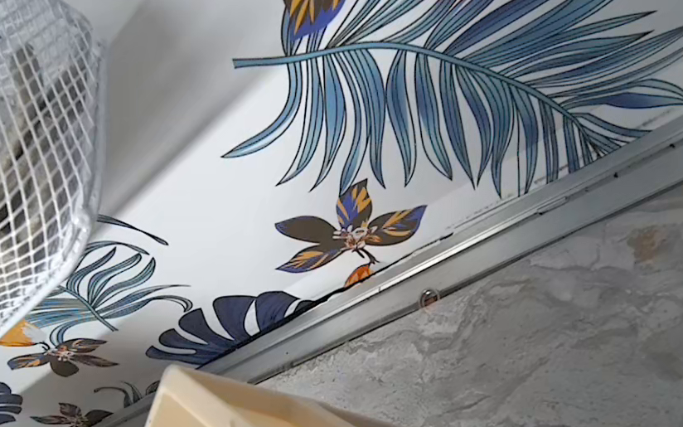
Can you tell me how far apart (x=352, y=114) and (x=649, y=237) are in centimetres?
18.7

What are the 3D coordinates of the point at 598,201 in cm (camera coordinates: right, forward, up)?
(15.8, 38.0, 0.3)

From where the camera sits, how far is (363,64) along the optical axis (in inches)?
13.39

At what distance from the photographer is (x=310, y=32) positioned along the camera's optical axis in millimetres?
319

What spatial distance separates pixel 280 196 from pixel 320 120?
7.2 centimetres

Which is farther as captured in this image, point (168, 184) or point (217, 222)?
point (217, 222)

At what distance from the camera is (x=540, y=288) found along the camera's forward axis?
0.379 meters

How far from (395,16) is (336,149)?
0.094m

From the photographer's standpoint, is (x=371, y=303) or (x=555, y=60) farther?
(x=371, y=303)

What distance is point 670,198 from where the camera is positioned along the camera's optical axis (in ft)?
1.160

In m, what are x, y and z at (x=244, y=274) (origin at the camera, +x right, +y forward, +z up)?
(-0.089, 0.485, -0.052)

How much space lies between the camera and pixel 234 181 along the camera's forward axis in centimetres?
40.0

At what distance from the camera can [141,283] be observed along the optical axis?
47.9cm

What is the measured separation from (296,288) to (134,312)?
160mm

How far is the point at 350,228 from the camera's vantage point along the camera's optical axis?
45.2 centimetres

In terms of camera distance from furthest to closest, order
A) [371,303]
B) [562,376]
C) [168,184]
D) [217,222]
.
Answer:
1. [371,303]
2. [217,222]
3. [168,184]
4. [562,376]

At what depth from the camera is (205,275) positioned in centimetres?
47.9

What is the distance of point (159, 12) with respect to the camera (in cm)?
29.1

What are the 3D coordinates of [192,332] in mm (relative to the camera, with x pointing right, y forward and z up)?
(-155, 549, -114)

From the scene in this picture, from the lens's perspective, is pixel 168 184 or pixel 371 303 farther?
pixel 371 303

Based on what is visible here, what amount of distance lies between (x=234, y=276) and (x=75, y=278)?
13.8 cm

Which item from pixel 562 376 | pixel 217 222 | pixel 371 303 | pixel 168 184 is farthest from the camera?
pixel 371 303

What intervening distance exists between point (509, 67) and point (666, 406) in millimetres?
197
